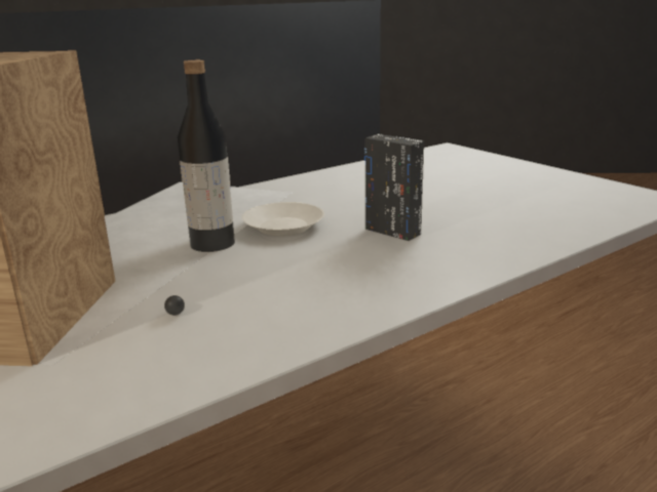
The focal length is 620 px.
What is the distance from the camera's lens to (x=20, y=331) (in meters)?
0.69

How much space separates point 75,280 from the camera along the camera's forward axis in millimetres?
801

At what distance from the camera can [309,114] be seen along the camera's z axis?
1.78 metres

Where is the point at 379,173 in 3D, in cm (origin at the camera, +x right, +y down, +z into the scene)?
(8.6, -12.2, 103.9)

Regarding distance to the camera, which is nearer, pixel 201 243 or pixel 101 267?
pixel 101 267

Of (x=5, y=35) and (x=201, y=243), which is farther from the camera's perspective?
(x=5, y=35)

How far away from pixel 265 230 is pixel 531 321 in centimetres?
164.0

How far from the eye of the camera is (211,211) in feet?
3.26

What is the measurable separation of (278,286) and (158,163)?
80.0 centimetres

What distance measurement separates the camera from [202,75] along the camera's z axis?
0.94 metres

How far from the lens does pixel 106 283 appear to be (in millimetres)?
890

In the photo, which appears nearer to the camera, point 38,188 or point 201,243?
point 38,188

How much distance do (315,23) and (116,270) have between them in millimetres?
1032

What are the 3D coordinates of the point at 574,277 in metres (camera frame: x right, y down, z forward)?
(1.097, 0.140, 2.748)

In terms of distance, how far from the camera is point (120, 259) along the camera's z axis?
3.274 ft

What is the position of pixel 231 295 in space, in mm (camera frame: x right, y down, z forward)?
(-137, 70, 869)

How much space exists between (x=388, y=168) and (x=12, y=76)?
57.1 centimetres

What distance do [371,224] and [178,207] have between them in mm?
410

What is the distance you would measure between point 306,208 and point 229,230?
0.19 meters

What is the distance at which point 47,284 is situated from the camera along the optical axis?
73.5cm

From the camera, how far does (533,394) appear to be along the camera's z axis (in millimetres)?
1962

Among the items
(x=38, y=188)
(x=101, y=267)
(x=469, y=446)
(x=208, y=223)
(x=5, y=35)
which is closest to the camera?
(x=38, y=188)

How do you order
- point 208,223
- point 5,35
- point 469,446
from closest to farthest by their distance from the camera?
1. point 208,223
2. point 5,35
3. point 469,446
